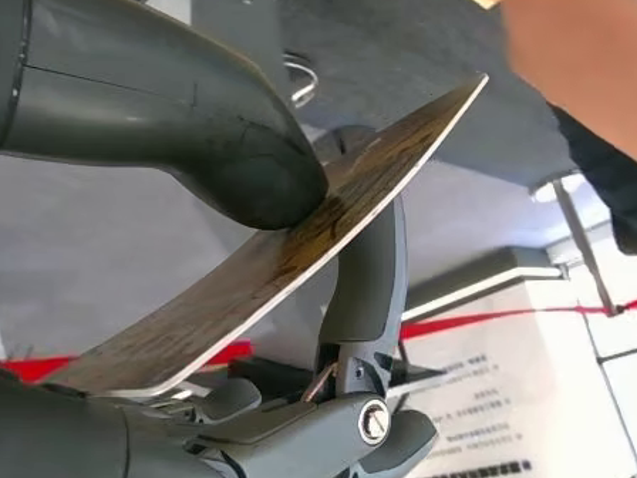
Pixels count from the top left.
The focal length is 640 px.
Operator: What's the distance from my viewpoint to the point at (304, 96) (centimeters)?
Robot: Approx. 226.1 centimeters.
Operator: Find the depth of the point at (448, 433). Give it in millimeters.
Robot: Approx. 5760 millimeters.
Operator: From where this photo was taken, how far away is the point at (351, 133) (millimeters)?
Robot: Approx. 2679 millimeters.
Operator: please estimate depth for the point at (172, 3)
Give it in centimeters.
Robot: Approx. 154.2 centimeters.
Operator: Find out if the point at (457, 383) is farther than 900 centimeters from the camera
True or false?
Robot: False.
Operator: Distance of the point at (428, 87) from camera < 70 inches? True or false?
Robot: False.
